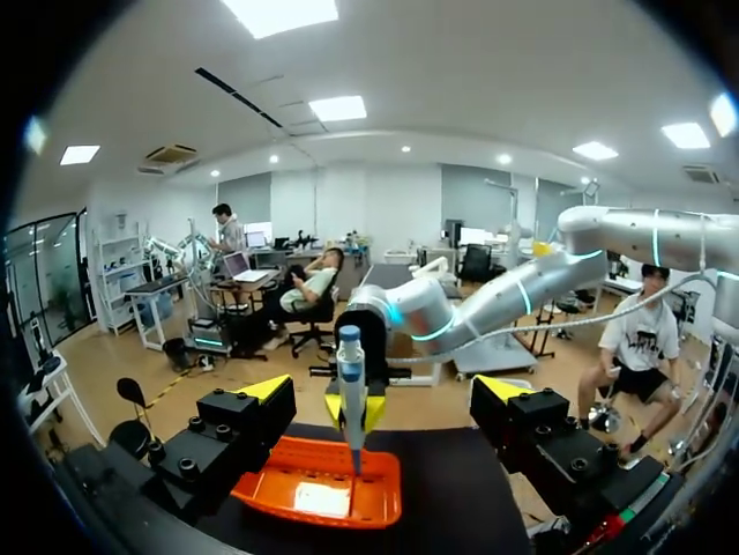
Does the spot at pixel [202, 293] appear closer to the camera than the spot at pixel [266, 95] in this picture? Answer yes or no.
no
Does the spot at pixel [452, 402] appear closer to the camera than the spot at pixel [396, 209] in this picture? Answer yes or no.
yes
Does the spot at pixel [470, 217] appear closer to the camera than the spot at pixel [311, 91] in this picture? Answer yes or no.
no
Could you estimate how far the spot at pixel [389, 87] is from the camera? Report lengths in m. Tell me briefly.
The z-distance from the camera to the spot at pixel [389, 87] is 1.84 m.
